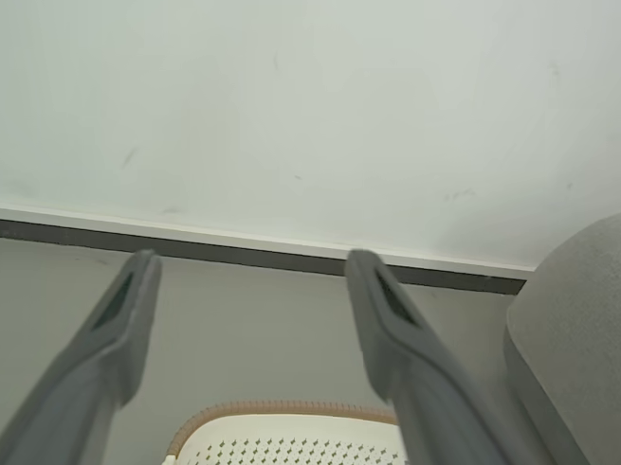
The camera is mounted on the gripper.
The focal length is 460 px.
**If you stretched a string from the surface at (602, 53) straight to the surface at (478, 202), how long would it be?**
28.7cm

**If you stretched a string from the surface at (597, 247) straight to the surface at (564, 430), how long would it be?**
23.5cm

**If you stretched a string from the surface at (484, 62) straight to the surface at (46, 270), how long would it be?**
76.3cm

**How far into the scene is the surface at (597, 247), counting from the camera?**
63.1cm

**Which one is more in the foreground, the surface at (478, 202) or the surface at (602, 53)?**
the surface at (602, 53)

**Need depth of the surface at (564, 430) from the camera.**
62.4cm

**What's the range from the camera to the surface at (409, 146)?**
78.4cm

